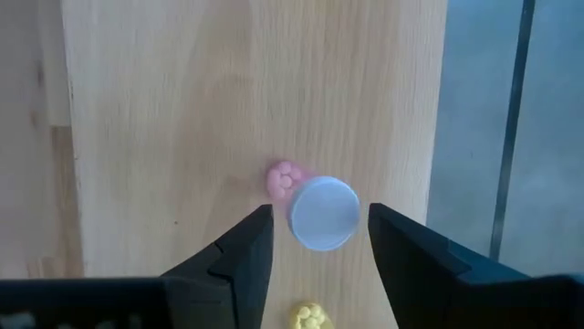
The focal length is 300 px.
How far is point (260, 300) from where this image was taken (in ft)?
0.274

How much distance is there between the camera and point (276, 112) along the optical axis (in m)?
0.154

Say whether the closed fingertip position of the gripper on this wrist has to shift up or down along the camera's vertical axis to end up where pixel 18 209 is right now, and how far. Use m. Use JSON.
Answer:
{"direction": "down", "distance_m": 0.020}

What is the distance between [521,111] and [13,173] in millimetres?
1823

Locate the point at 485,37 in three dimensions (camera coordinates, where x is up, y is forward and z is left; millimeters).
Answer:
(580, 1331, -854)

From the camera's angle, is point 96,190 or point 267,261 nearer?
point 267,261

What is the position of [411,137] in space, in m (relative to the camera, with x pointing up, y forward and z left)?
(0.017, 0.180, -0.069)

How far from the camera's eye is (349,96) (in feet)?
0.537

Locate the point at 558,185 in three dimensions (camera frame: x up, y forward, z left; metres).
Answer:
(-0.111, 1.608, -1.433)

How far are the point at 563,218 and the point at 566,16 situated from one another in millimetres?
1070

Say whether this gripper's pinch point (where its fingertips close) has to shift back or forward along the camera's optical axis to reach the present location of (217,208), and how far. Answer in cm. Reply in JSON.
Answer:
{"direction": "forward", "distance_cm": 4.5}

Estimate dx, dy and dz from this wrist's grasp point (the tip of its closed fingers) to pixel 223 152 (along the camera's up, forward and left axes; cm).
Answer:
(2.5, 4.1, 4.8)

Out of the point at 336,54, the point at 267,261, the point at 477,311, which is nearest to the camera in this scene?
the point at 477,311

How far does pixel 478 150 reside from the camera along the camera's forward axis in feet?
4.666

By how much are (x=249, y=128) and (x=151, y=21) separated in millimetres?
64

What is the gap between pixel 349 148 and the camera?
16.9cm

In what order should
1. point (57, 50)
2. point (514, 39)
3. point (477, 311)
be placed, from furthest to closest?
point (514, 39) > point (57, 50) > point (477, 311)

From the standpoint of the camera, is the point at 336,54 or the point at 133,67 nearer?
the point at 133,67

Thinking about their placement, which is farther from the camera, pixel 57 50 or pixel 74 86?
pixel 57 50

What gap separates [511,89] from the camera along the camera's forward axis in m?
1.413

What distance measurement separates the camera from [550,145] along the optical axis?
1.537 m

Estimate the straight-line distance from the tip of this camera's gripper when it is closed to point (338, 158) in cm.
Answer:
6.4

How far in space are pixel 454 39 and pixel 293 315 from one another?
145.8 cm

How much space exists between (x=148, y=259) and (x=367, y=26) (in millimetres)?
167

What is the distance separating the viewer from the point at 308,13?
150 mm

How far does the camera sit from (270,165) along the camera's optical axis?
158 millimetres
